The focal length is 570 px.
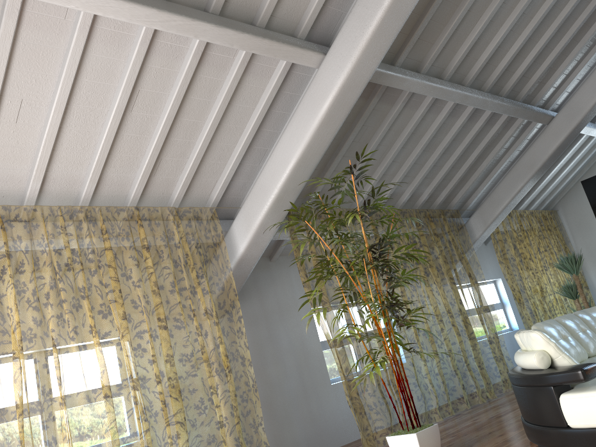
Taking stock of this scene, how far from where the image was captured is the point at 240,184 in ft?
18.4

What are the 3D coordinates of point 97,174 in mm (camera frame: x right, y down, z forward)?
(-1593, -391, 4475)

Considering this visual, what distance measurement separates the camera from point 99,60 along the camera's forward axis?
387 cm

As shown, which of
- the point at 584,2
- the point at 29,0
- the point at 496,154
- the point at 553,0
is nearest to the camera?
the point at 29,0

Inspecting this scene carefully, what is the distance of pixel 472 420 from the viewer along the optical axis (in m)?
5.96

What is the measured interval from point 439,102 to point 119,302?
13.0 m

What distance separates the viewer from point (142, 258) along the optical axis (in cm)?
1065

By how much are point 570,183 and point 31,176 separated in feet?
30.9

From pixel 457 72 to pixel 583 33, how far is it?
6.72 feet

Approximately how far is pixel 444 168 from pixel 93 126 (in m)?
4.78

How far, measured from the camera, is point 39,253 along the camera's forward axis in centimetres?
1080

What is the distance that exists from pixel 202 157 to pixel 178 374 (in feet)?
17.1

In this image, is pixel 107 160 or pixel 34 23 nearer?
pixel 34 23

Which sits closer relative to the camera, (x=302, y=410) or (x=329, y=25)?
(x=329, y=25)

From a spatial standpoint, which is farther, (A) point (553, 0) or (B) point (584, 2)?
(B) point (584, 2)

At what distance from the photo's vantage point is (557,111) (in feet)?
26.7

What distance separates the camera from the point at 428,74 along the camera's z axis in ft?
19.4

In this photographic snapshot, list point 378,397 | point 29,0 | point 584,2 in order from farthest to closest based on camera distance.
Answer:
point 378,397 → point 584,2 → point 29,0

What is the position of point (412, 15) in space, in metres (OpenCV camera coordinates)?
(1.04, -1.90, 5.17)

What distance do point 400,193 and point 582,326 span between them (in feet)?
9.23

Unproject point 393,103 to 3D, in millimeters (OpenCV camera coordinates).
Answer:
(998, -1259, 5968)

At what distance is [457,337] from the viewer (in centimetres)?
1403

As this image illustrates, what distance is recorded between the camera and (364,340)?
31.9 feet
